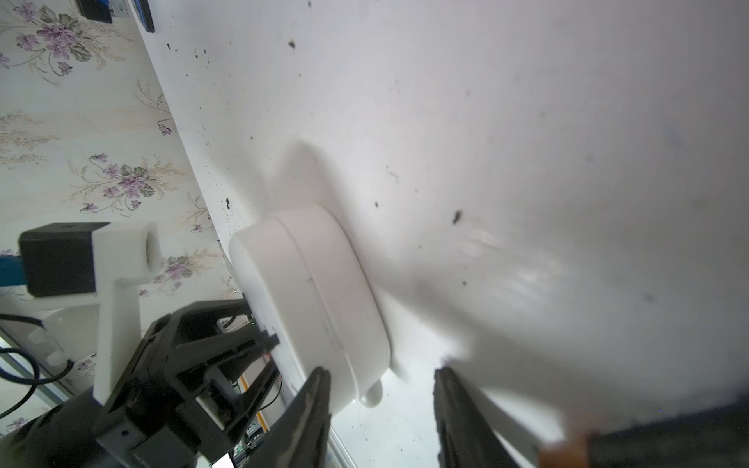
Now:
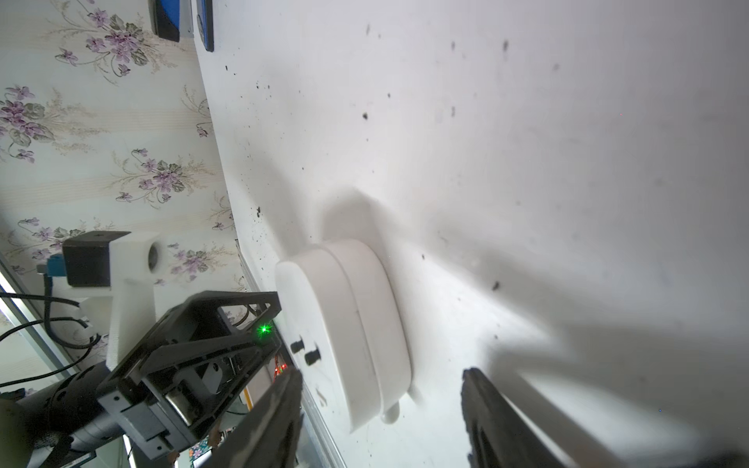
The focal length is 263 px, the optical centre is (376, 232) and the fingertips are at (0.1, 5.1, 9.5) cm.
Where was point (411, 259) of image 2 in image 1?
[365, 211]
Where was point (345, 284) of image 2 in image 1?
[294, 251]
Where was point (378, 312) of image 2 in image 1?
[338, 281]
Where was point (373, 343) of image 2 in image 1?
[335, 316]
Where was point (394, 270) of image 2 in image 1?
[353, 230]
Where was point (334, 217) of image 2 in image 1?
[286, 184]
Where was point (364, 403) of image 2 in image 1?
[338, 385]
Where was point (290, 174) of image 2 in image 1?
[242, 150]
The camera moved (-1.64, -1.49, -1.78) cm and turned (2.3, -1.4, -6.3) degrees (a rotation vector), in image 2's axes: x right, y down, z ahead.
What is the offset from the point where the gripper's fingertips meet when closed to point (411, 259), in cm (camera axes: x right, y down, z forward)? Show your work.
In image 1: (365, 211)
Lens distortion: small, but non-square pixels can throw off triangulation
Estimated depth: about 11.7 cm
Right of the camera = (x - centre x) * depth / focal length = (411 - 376) * 11.7 / 263 = 1.6 cm
Down from the camera = (y - centre y) * depth / focal length = (259 - 232) * 11.7 / 263 = 1.2 cm
Offset = (right, down, depth) - fingertips = (1.6, 1.2, 11.7) - (0.1, 5.1, 9.5) = (1.5, -3.9, 2.2) cm
Is that point where the fingertips would close? no
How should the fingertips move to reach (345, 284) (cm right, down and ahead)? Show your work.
In image 1: (294, 251)
Lens distortion: small
Corrected for the turn = (294, 251) rotated by (-2.3, 1.4, 6.3) degrees = (299, 253)
Parallax in x = 299 - 345 = -46 px
Pixels from centre = 299 - 376 = -77 px
Depth = (focal length * move right - pixels from centre * move ahead) / parallax = (263 * (-1.64) - (-77) * (-1.78)) / (-46) = (-431.32 - 137.06) / (-46) = -568.38 / (-46) = 12.4 cm
Right of the camera: about -1.4 cm
Down from the camera: about 2.2 cm
Offset = (right, down, depth) - fingertips = (-1.4, 2.2, 12.4) - (0.1, 5.1, 9.5) = (-1.5, -2.9, 2.9) cm
Is that point where the fingertips would close? no
